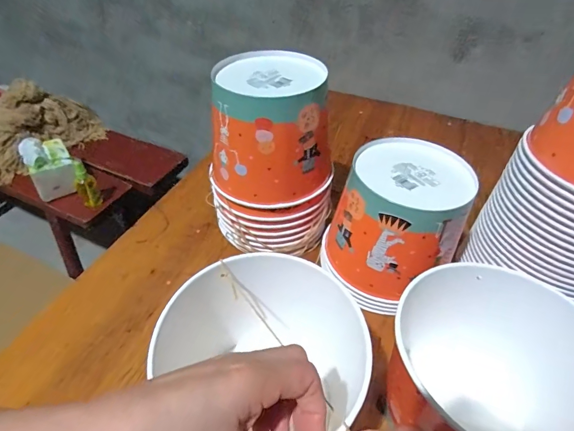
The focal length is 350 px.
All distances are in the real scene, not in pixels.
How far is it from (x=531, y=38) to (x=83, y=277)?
0.872 m

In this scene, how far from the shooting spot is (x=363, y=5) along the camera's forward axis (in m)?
0.797

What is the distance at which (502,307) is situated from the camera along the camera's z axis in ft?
1.118

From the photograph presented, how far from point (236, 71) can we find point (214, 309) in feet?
0.888

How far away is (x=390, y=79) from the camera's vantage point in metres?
0.855

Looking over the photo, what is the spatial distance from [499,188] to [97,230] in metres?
0.881

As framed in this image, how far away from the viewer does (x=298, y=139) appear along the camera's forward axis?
1.284 ft

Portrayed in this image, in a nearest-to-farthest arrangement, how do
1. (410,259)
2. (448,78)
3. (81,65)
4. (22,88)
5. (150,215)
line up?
1. (410,259)
2. (150,215)
3. (448,78)
4. (22,88)
5. (81,65)

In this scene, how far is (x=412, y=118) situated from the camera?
82.0 cm

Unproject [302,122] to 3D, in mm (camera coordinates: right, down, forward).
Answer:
(17, -100, 382)

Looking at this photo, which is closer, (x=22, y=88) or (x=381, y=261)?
(x=381, y=261)

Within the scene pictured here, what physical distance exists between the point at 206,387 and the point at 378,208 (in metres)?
0.243

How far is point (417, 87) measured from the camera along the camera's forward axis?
836 millimetres

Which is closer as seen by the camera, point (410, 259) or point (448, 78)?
point (410, 259)

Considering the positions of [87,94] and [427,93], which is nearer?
[427,93]

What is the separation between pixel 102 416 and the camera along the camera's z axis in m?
0.176

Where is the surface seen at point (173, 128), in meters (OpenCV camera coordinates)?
(-0.395, -0.300, 1.221)

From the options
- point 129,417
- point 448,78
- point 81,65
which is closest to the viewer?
point 129,417

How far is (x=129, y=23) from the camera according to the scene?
1027mm

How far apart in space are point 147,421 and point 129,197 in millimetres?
827

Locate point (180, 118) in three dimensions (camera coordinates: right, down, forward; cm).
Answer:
(-35.8, -32.7, 118.1)

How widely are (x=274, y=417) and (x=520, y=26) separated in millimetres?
814

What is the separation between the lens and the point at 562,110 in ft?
1.078
